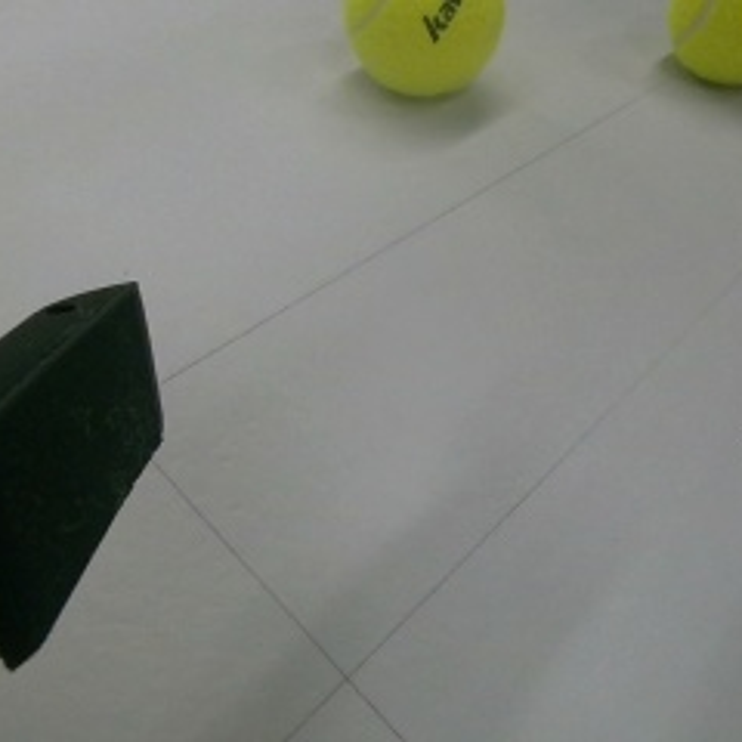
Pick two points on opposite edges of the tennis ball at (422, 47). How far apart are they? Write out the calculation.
Actual size: about 5.5 cm
Endpoints: (353, 47), (493, 47)
Apparent size = 493 - 353 = 140 px
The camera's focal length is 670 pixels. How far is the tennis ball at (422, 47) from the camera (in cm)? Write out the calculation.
Depth = focal length * actual size / apparent size = 670 * 5.5 / 140 = 26.3 cm
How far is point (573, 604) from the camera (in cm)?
15.4
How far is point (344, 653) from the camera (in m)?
0.14
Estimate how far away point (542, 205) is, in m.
0.25
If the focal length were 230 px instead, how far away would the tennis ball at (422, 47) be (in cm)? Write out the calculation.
Depth = focal length * actual size / apparent size = 230 * 5.5 / 140 = 9.0 cm
